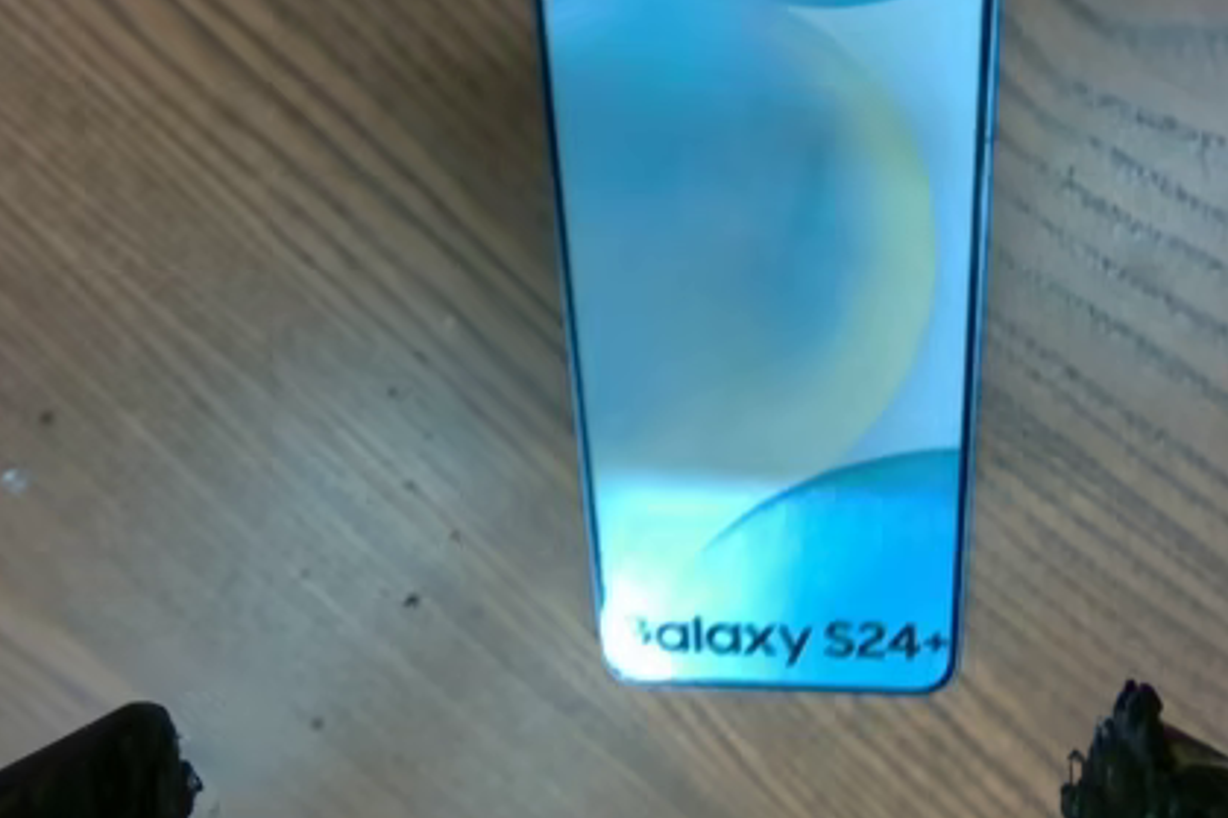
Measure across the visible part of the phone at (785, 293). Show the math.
Actual span ≈ 7.4 cm
Endpoints: (567, 293), (980, 293)
Apparent span = 980 - 567 = 413 px
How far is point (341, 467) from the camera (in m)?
0.21
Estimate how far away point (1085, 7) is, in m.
0.15
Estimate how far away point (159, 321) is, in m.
0.20
